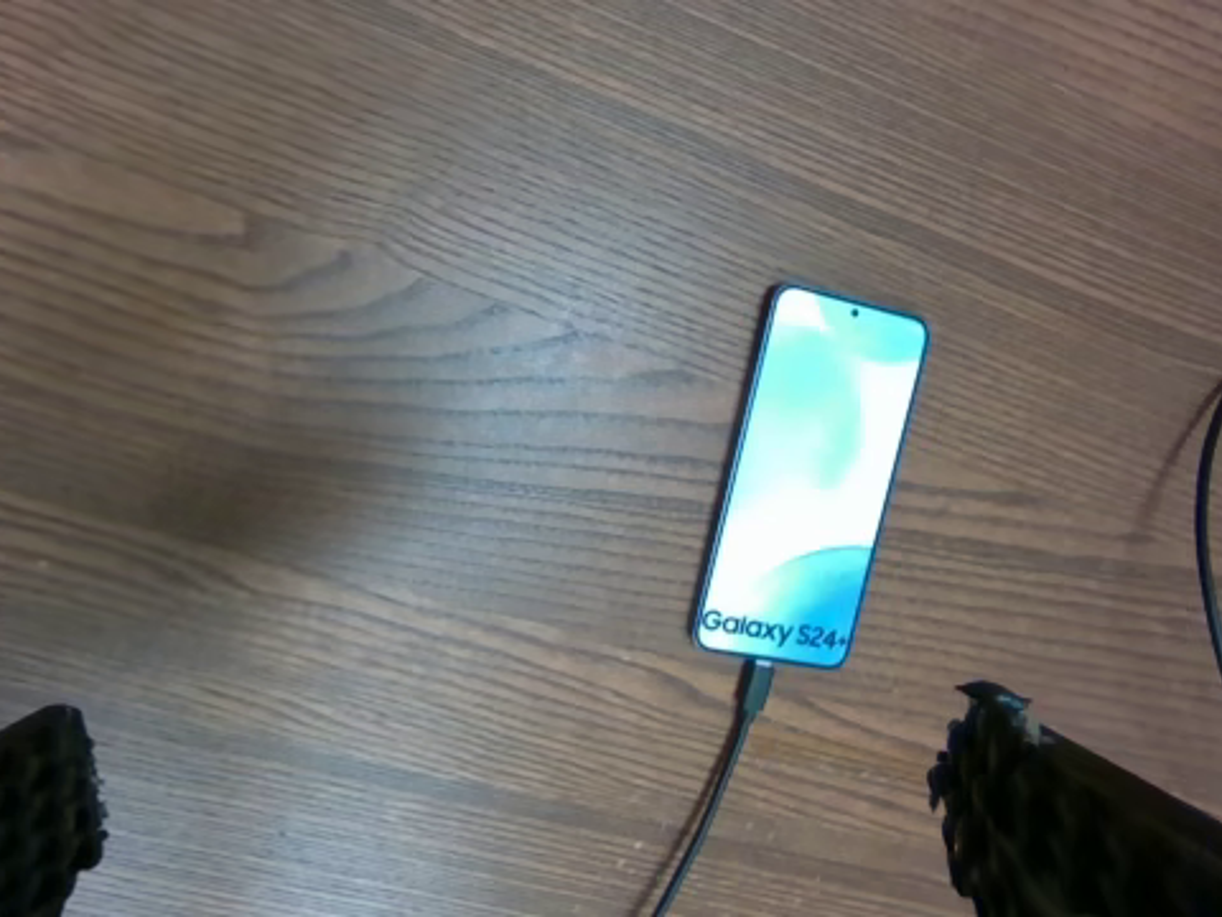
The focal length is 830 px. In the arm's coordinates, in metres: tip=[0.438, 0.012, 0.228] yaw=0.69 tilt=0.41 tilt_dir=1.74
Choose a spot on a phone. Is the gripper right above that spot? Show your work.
Phone: pixel (841, 345)
Where the gripper would land: (365, 483)
Error right in the picture ≈ 0.194 m
Error up in the picture ≈ 0.058 m
Picture right, in the arm's axes = (cos(yaw), sin(yaw)) = (cos(0.69), sin(0.69)) = (0.771, 0.637)
Picture up, in the arm's axes = (-sin(yaw), cos(yaw)) = (-0.637, 0.771)
Move = error right · picture right + error up · picture up = 0.194 · (0.771, 0.637) + 0.058 · (-0.637, 0.771) = (0.113, 0.168) m
Goal = tip + move = (0.438, 0.012) + (0.113, 0.168) = (0.551, 0.180) m
Distance to move = √(0.113² + 0.168²) = 0.202 m
Lined up (within 0.02 m)? 0.202 ≥ 0.02, so no
